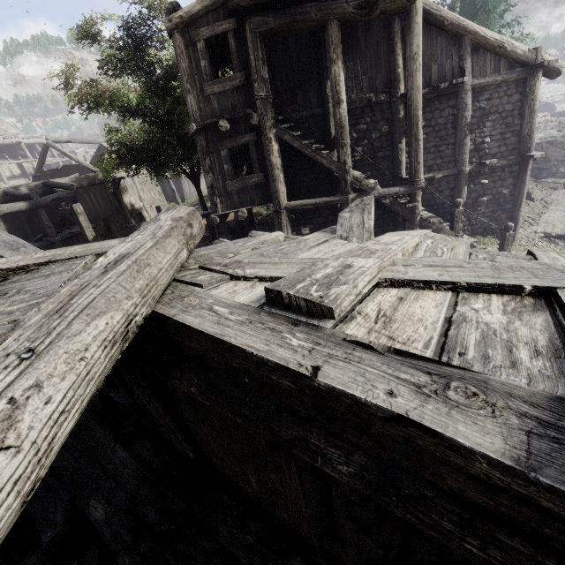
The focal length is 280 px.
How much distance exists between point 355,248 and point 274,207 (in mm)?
7405

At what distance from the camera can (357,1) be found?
7.52m

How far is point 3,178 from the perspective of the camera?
31.4 m

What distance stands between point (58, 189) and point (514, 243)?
88.0 ft

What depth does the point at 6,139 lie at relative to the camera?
107 ft

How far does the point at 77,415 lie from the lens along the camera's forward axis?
108cm

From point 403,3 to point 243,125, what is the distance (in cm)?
531

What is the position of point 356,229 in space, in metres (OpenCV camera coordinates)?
(0.97, -0.69, 3.71)

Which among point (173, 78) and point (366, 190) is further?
point (173, 78)

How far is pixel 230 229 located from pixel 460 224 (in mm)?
8594

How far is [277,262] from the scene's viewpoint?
2467mm

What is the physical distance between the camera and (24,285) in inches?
79.6

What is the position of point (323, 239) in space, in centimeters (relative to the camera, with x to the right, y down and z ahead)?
(52, -54, 355)

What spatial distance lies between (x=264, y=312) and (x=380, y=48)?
12.0 meters

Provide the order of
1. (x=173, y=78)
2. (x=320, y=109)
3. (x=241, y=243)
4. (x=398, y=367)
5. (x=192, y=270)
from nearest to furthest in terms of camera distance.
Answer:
1. (x=398, y=367)
2. (x=192, y=270)
3. (x=241, y=243)
4. (x=320, y=109)
5. (x=173, y=78)

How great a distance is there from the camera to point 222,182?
9.63 meters

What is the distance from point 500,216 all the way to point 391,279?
1361 cm

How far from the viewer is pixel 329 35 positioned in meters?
7.87

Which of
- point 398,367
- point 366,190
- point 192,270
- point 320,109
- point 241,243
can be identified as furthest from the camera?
point 320,109

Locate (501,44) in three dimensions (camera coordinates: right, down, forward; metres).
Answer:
(7.45, -8.08, 9.59)

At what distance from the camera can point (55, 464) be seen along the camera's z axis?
433 centimetres

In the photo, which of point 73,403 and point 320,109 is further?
point 320,109
